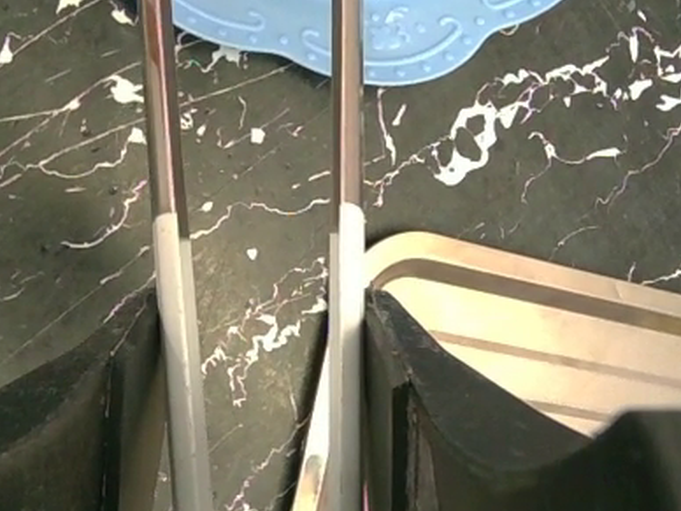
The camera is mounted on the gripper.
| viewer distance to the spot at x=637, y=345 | 37.8 cm |
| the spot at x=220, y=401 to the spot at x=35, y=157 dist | 12.1 cm |
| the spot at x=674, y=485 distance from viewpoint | 3.4 cm |
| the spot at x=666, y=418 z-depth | 3.6 cm |
